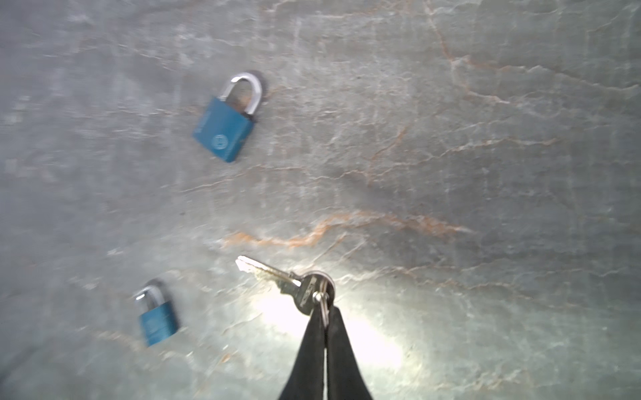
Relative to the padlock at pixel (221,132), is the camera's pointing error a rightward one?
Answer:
yes
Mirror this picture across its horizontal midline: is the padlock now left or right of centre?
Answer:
left
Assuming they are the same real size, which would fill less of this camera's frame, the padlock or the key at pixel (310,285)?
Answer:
the padlock
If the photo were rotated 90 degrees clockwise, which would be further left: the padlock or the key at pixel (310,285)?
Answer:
the key
